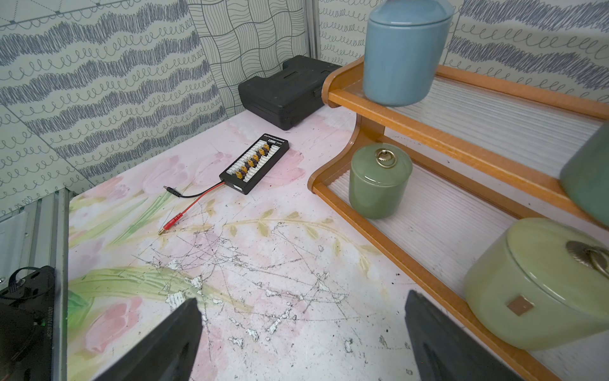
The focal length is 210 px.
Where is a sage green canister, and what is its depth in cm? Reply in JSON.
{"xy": [379, 181], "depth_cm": 25.5}
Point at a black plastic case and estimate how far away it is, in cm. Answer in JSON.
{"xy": [286, 88], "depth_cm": 50.5}
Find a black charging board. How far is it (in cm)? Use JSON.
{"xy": [255, 162], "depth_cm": 42.2}
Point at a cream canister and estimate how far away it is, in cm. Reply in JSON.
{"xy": [540, 284], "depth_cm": 15.8}
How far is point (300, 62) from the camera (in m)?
0.60
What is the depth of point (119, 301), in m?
0.29
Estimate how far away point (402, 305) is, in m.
0.25
